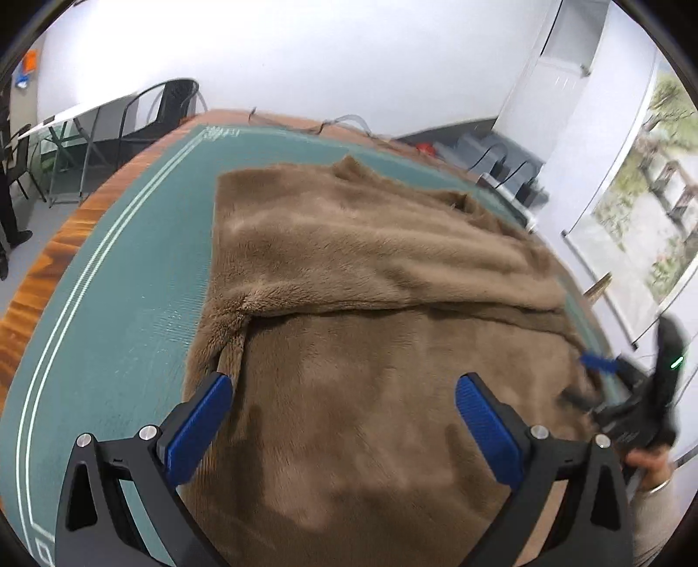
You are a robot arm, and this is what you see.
1. Pixel (165, 402) closer than pixel (204, 297)?
Yep
2. Which is farther out, pixel (309, 348) or pixel (312, 183)? Answer in a sentence.
Between pixel (309, 348) and pixel (312, 183), the greater distance from the camera belongs to pixel (312, 183).
3. depth from camera for pixel (134, 320)
Answer in a sentence.
The distance between the camera and pixel (134, 320) comes out to 141mm.
